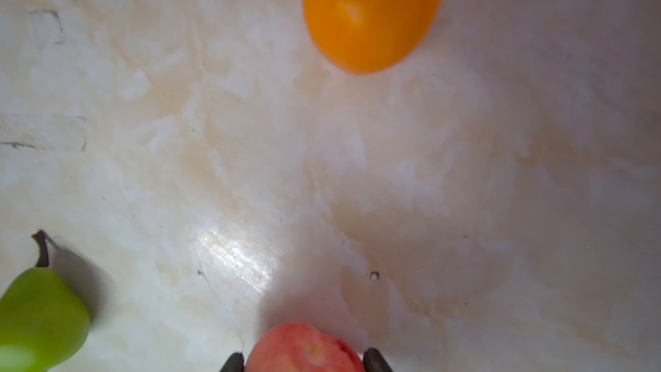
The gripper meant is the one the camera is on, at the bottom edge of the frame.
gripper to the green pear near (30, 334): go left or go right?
left
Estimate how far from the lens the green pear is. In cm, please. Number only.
9.3
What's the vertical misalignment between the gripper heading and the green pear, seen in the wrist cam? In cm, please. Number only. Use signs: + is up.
1.0
